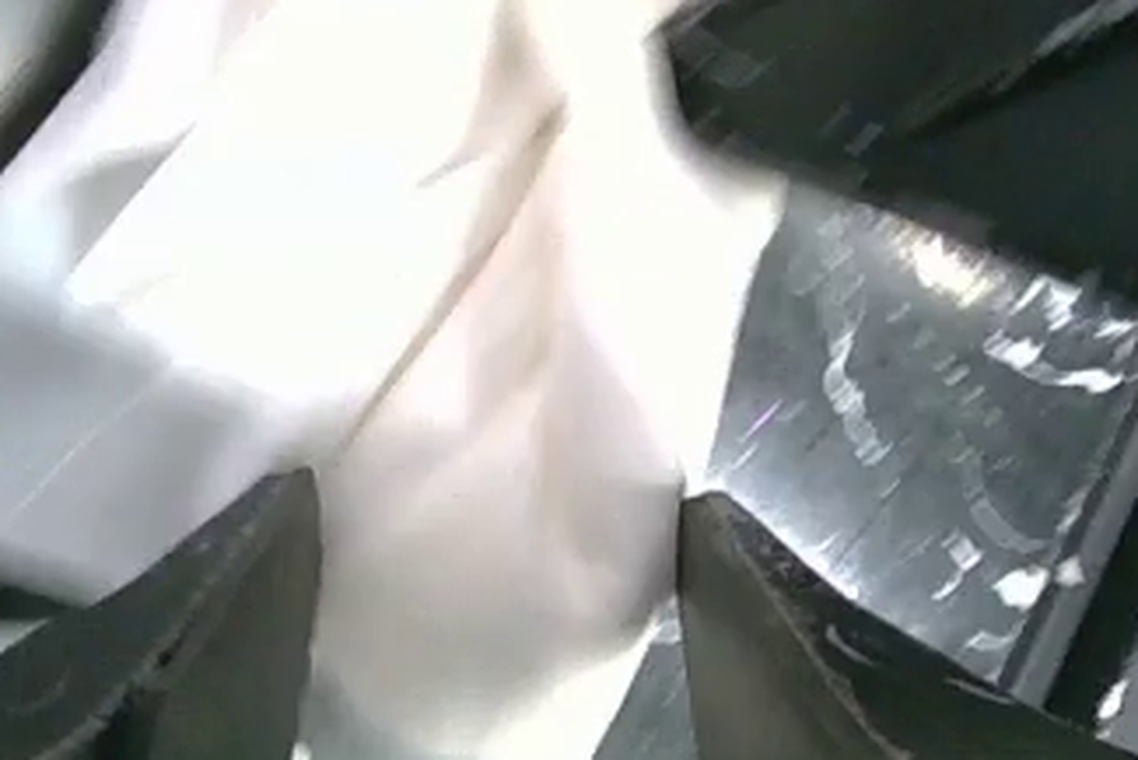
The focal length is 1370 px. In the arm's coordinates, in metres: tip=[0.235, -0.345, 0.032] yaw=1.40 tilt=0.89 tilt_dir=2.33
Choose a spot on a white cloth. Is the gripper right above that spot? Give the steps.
White cloth: at (372, 215)
Going straight down, the gripper lands at: (464, 505)
Offset right in the image ≈ -0.008 m
Offset up in the image ≈ 0.032 m
Image right, in the arm's axes = (cos(yaw), sin(yaw)) = (cos(1.40), sin(1.40)) = (0.170, 0.985)
Image up, in the arm's axes = (-sin(yaw), cos(yaw)) = (-0.985, 0.170)
Move = offset right × image right + offset up × image up = -0.008 × (0.170, 0.985) + 0.032 × (-0.985, 0.170) = (-0.033, -0.002) m
Target = tip + move = (0.235, -0.345) + (-0.033, -0.002) = (0.202, -0.347) m
Distance to move = √((-0.033)² + (-0.002)²) = 0.033 m
Lined up (within 0.02 m)? 0.033 ≥ 0.02, so no
